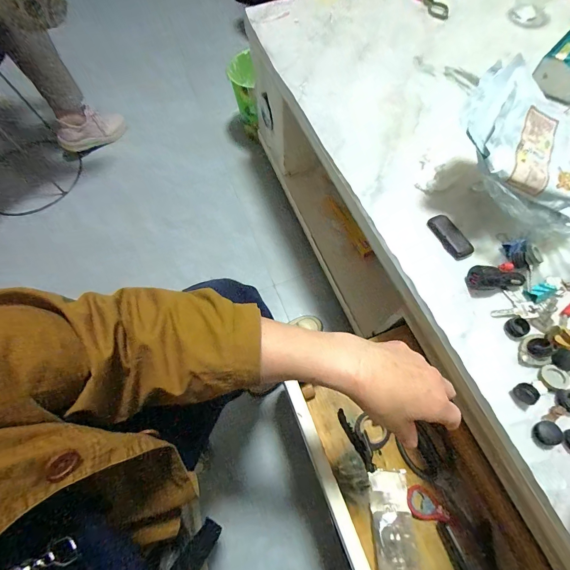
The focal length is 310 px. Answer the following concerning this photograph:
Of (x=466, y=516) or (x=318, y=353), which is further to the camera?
(x=466, y=516)

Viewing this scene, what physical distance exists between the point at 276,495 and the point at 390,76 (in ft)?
3.184

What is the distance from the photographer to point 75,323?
0.241 meters

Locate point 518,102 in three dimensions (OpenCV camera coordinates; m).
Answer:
(0.301, -0.236, 0.399)

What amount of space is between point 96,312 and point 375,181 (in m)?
0.451

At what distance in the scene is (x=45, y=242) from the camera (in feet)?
3.365

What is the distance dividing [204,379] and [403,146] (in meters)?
0.509

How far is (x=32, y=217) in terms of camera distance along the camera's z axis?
1.023 meters

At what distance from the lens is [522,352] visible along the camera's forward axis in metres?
0.390

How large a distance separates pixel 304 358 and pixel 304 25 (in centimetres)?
78.1

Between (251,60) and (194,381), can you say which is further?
(251,60)

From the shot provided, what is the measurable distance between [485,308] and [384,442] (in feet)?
1.067

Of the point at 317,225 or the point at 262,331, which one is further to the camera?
the point at 317,225

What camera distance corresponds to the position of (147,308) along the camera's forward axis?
0.280 meters

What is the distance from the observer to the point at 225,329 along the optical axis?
0.888 feet

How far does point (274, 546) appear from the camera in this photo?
70.2 centimetres

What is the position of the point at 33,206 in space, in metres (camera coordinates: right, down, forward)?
(-0.840, -0.263, 1.034)

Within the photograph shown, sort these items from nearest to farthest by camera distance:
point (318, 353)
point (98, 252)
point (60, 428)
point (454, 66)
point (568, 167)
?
point (60, 428), point (318, 353), point (568, 167), point (454, 66), point (98, 252)

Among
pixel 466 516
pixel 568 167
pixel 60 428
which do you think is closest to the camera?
pixel 60 428

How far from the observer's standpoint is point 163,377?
263 millimetres

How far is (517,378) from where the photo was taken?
1.251 feet

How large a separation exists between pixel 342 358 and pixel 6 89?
4.475 feet

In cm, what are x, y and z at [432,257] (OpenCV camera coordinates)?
(21.8, -4.0, 45.5)
